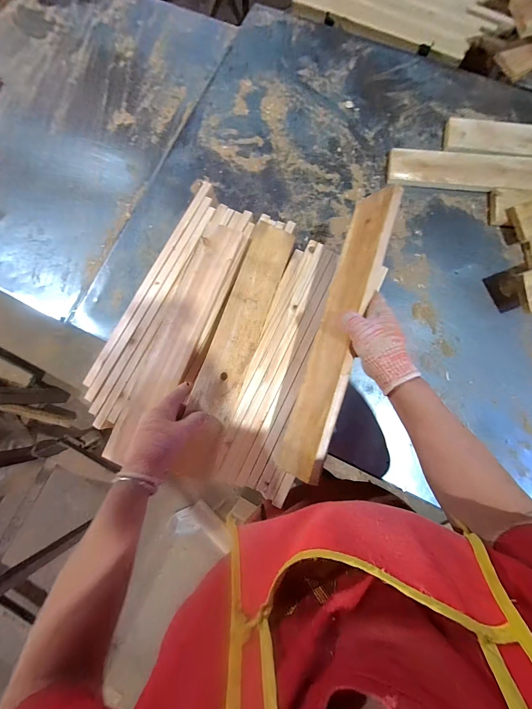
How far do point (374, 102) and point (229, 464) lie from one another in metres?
0.948

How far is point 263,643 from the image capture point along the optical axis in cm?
19.8

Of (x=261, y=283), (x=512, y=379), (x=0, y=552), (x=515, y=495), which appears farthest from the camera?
(x=0, y=552)

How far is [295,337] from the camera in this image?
1.833 feet

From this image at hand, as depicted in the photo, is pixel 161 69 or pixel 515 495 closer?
pixel 515 495

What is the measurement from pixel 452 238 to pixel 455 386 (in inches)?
13.82

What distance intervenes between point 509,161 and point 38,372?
189.9 centimetres

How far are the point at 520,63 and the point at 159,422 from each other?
120.9 centimetres

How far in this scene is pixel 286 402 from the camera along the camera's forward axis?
0.547 m

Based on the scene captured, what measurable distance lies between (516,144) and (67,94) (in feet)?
3.891

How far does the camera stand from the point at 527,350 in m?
0.640

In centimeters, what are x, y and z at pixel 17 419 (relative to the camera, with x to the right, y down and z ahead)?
(-107.8, 28.2, 123.3)

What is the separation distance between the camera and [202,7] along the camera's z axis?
1503 millimetres

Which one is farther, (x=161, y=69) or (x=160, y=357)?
(x=161, y=69)

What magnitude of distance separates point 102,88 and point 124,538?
1096mm

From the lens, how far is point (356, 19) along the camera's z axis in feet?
2.646

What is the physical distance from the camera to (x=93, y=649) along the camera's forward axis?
0.314 metres

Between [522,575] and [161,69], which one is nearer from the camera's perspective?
[522,575]

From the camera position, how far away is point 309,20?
0.783 metres

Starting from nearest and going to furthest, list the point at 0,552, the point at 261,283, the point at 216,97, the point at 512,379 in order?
1. the point at 261,283
2. the point at 512,379
3. the point at 216,97
4. the point at 0,552

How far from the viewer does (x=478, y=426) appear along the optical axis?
60.2 cm

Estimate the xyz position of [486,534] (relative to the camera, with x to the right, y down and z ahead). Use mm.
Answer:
(245, 200, 315)

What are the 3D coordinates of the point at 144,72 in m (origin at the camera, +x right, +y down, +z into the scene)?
(-0.341, -0.790, 0.793)
